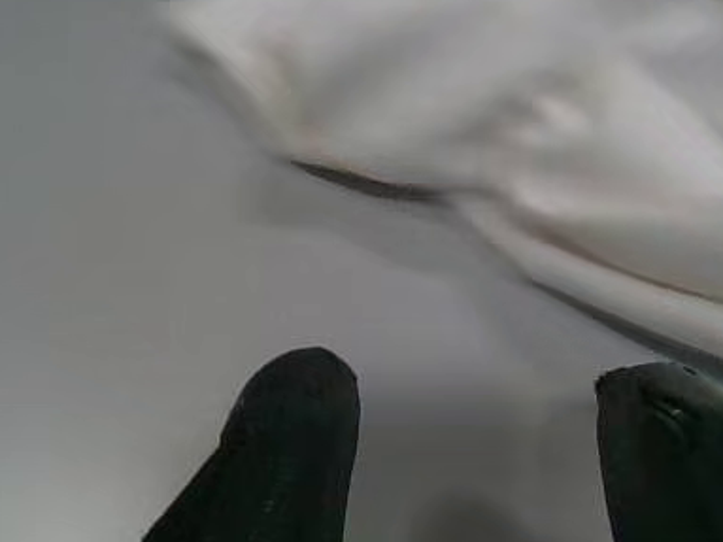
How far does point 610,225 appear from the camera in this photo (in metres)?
0.154

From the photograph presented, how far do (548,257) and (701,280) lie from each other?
3.0 centimetres

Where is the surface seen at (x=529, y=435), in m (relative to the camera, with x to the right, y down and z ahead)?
(0.029, 0.028, 0.129)

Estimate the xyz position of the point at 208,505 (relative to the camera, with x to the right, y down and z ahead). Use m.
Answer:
(-0.014, 0.021, 0.068)

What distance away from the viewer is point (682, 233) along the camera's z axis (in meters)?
0.148

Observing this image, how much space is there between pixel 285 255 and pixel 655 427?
0.351 ft

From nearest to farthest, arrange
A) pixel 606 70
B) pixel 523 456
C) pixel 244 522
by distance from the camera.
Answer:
pixel 244 522, pixel 523 456, pixel 606 70

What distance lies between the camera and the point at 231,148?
200mm

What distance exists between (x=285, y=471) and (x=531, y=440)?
0.226 ft

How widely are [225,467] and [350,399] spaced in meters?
0.024

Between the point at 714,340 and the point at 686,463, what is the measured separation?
0.070 meters

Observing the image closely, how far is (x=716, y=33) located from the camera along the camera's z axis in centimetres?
17.0

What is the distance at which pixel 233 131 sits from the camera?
0.670 feet

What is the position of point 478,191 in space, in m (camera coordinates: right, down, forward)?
(0.026, -0.017, 0.171)

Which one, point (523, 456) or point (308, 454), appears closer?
point (308, 454)

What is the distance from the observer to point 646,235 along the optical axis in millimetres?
150

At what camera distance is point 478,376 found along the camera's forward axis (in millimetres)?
140

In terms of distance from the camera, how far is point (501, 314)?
5.85 inches

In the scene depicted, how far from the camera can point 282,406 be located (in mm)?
83

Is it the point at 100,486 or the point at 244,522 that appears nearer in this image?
the point at 244,522

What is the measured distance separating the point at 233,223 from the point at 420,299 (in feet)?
0.170

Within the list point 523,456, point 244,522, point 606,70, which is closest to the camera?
point 244,522

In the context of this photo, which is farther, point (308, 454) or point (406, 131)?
point (406, 131)
